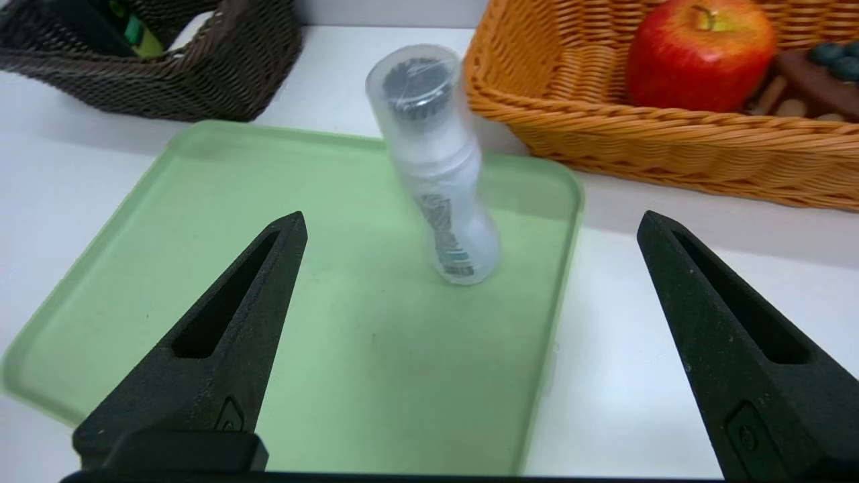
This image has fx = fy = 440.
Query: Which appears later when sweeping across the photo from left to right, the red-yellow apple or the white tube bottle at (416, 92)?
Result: the red-yellow apple
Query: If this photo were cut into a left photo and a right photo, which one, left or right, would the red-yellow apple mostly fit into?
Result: right
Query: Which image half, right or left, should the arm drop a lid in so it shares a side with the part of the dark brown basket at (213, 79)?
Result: left
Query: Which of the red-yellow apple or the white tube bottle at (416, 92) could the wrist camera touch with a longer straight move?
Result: the red-yellow apple
